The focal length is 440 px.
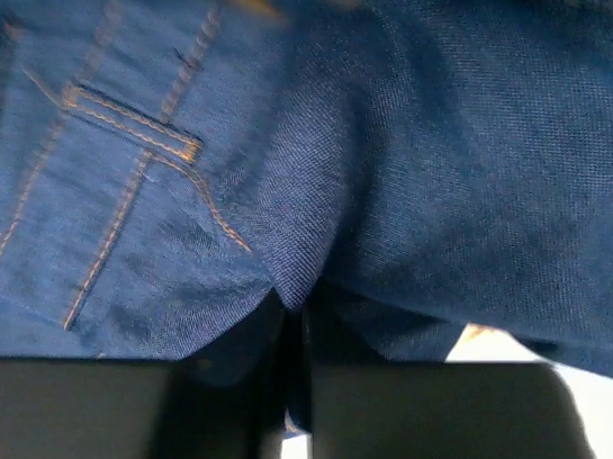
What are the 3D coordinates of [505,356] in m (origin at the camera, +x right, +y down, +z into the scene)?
(0.102, 0.065, 0.221)

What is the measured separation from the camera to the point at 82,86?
0.178 metres

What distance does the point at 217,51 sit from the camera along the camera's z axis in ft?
0.535

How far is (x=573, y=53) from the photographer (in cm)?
13.1

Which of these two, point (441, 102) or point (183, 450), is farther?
point (441, 102)

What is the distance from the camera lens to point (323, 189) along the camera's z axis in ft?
0.424

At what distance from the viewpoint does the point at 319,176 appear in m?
0.131

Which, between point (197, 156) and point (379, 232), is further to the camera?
point (197, 156)

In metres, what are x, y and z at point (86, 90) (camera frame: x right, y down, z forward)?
(-0.088, -0.056, 0.177)

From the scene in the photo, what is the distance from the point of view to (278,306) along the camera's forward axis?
4.38 inches

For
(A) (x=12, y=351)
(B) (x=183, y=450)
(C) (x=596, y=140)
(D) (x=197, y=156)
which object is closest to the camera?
(B) (x=183, y=450)

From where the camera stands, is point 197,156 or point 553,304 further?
point 197,156

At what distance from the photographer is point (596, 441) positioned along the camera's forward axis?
22.1cm

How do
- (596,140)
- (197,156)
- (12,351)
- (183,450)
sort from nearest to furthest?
(183,450)
(596,140)
(197,156)
(12,351)

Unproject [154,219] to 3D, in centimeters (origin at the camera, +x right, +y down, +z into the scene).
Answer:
(-5.9, -0.4, 17.4)

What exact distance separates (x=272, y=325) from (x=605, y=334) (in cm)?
11.4

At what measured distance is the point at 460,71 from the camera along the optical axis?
0.138m

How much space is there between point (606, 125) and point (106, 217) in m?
0.180

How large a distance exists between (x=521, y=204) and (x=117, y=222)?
14.9 cm

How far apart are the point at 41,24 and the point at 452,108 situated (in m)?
0.169

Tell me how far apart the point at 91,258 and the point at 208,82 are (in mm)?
86

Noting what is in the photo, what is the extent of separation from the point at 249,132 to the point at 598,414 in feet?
0.725

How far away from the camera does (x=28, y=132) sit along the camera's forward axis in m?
0.187
